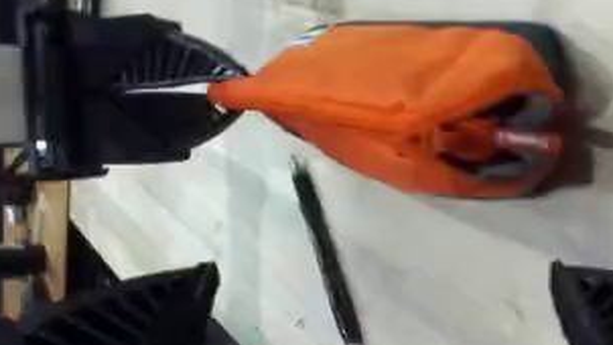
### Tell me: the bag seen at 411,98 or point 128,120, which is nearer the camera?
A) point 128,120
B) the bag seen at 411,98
B)

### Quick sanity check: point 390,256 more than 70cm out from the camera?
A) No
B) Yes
A)

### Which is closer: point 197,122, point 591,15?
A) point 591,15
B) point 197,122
A)

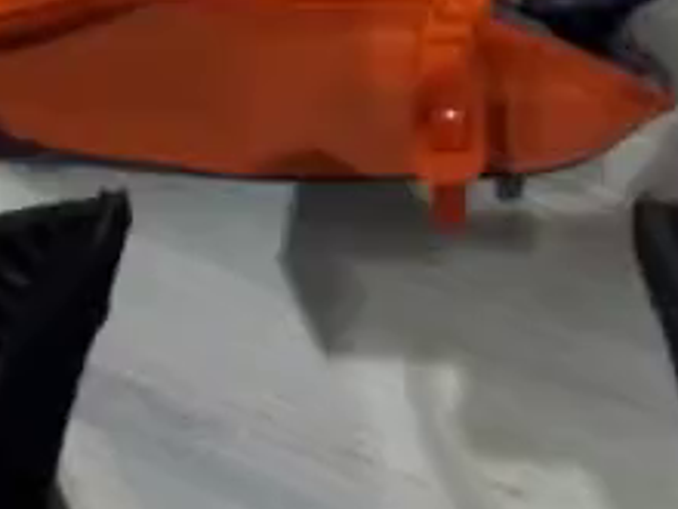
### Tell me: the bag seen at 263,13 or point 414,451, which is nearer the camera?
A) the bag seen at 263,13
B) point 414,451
A)

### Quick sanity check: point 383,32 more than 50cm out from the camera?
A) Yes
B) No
B)

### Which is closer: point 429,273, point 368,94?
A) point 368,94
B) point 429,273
A)

